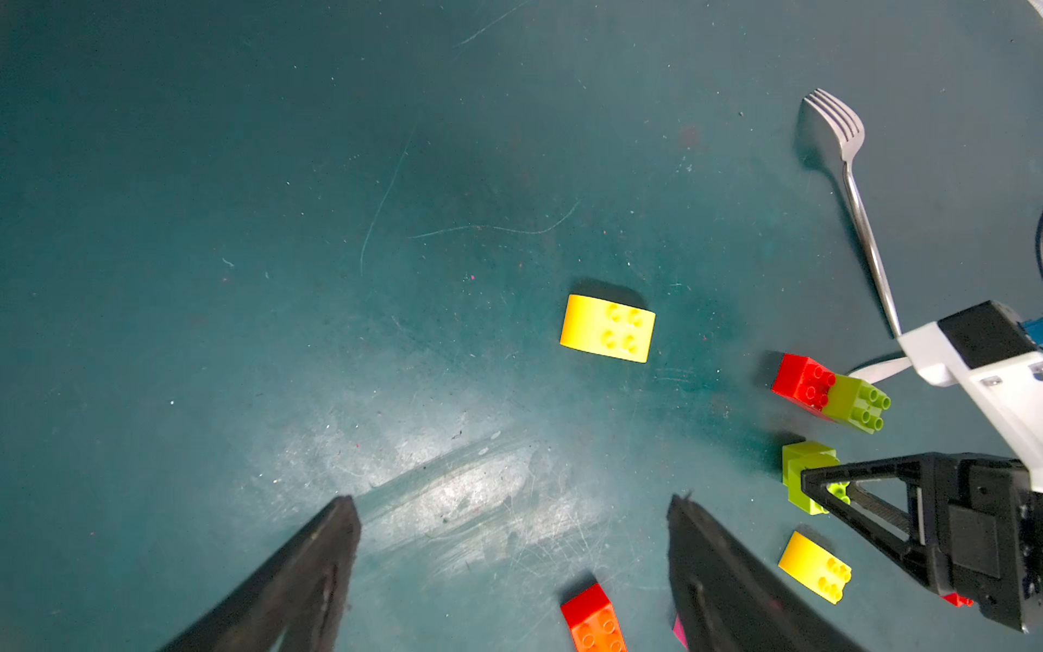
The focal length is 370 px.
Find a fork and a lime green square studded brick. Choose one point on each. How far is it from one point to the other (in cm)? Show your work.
Fork: at (842, 118), depth ≈ 28.2 cm
Lime green square studded brick: at (856, 406), depth ≈ 26.8 cm
Difference in the image plane ≈ 20.5 cm
Depth difference = 28.2 - 26.8 = 1.4 cm
Distance = sqrt(difference in the image plane^2 + depth difference^2) = sqrt(20.5^2 + 1.4^2) = 20.5 cm
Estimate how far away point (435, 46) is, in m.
0.208
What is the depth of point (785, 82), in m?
0.282
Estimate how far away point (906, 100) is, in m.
0.322
